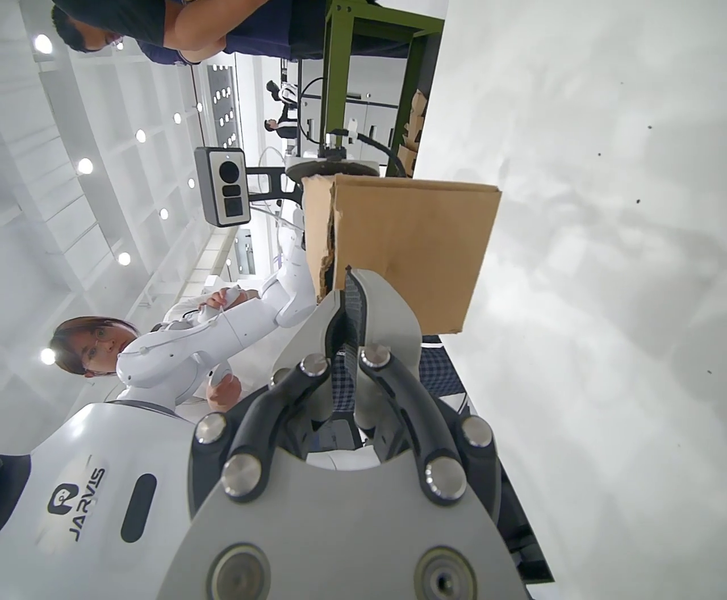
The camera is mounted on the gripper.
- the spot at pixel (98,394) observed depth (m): 3.31
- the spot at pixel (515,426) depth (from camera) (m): 0.32
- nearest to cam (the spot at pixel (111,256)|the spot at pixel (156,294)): spot at pixel (111,256)
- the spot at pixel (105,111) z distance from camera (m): 3.42
